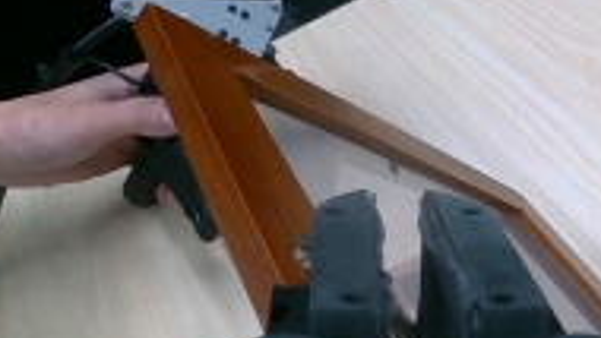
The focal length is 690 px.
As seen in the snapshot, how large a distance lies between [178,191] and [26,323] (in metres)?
0.14

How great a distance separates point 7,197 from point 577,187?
1.309 feet

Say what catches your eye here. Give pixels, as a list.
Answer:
- lid [213, 127]

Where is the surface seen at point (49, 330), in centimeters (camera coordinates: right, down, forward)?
(-15.1, 9.8, 41.8)

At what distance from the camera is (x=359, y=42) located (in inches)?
20.81

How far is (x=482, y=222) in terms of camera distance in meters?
0.10

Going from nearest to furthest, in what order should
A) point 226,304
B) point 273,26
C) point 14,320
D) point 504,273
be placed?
point 504,273
point 273,26
point 226,304
point 14,320

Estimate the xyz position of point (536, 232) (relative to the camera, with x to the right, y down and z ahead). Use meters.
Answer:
(0.120, 0.032, 0.342)

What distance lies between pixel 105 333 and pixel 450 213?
0.34 metres

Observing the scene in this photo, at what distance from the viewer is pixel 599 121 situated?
1.325 ft

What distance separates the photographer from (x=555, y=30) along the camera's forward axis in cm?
47.4

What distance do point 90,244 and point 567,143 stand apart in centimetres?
31.0

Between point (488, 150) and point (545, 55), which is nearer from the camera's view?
point (488, 150)

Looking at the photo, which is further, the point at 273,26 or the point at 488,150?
the point at 488,150

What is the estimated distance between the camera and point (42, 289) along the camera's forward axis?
44.5 cm

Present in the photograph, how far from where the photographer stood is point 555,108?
42.3 centimetres

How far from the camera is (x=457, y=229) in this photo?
94 millimetres

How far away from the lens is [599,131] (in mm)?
399
